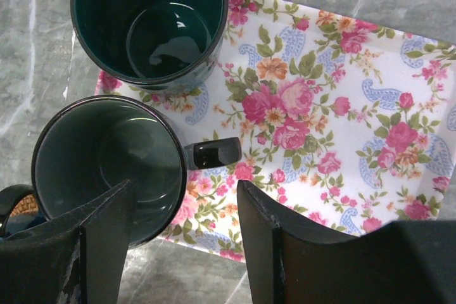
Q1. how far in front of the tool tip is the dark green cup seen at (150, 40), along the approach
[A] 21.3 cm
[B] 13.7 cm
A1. [B] 13.7 cm

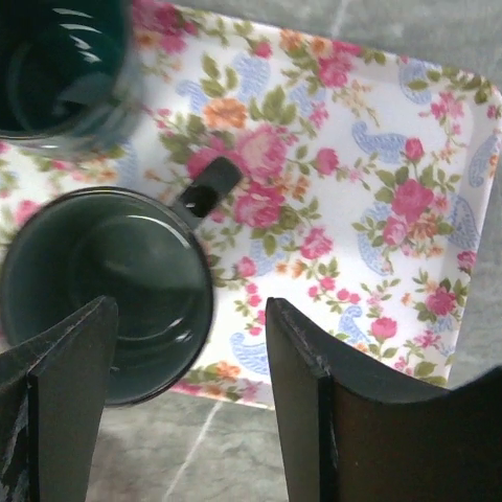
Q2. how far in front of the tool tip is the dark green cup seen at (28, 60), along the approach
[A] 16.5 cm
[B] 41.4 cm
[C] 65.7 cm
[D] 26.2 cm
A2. [A] 16.5 cm

